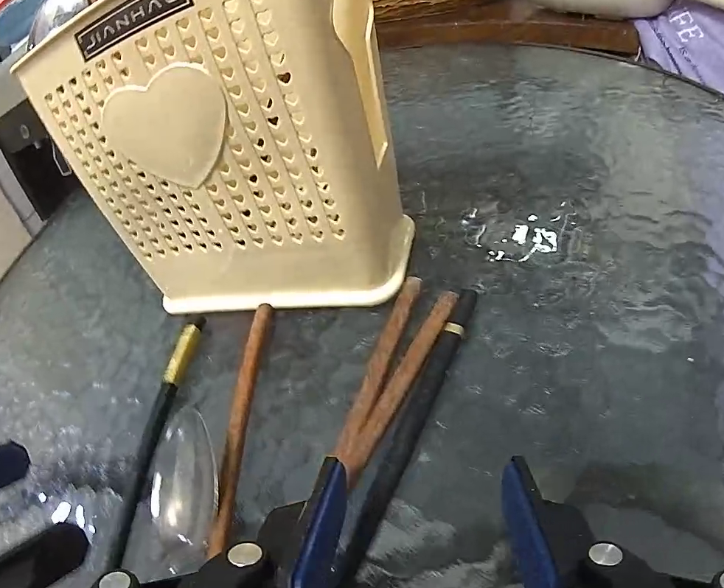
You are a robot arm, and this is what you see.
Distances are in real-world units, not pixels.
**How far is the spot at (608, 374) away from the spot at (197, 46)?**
180 mm.

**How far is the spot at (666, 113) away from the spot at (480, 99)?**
155 mm.

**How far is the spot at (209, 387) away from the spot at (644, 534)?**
179 mm.

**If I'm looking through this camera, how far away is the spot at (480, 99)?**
344 mm.

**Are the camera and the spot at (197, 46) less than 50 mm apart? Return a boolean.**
False

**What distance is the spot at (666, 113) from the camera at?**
282 mm.

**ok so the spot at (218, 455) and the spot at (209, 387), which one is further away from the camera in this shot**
The spot at (209, 387).

